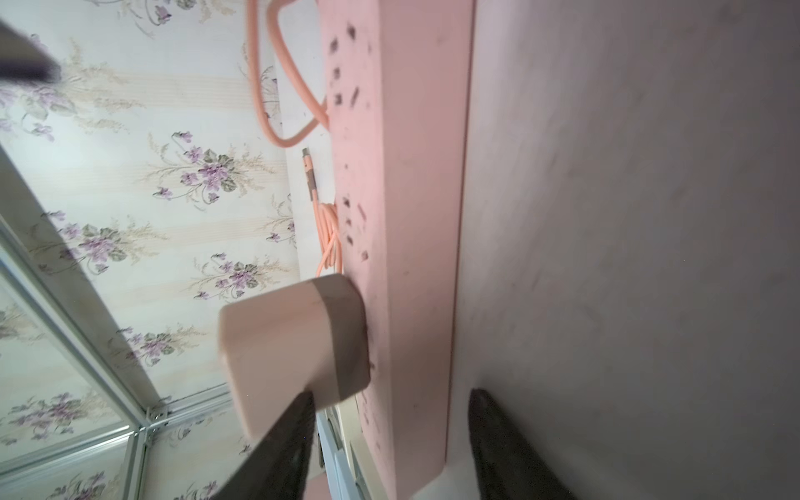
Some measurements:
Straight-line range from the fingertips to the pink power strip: 9.6 cm.
